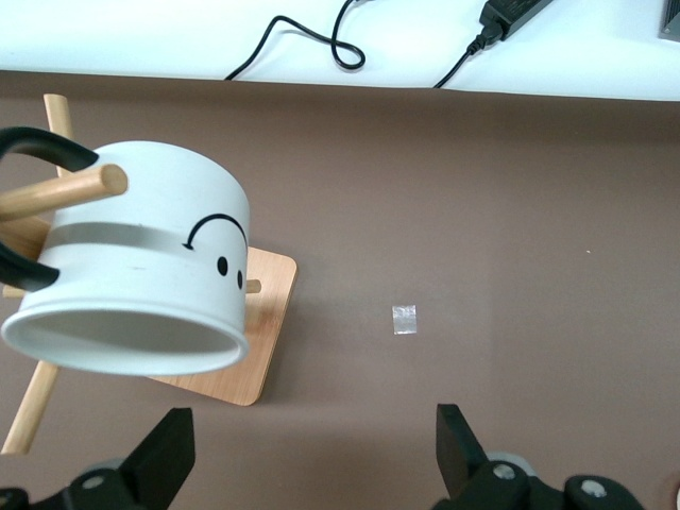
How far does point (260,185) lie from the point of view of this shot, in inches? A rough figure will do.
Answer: Looks like 19 inches.
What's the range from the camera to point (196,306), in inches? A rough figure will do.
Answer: 6 inches, roughly.
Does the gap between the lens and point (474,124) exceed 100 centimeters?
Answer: no
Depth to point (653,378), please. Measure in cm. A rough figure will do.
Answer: I'd estimate 42 centimeters.
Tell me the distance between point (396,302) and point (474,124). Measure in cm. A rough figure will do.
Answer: Looks like 24 centimeters.
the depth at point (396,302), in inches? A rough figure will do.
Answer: Roughly 17 inches.
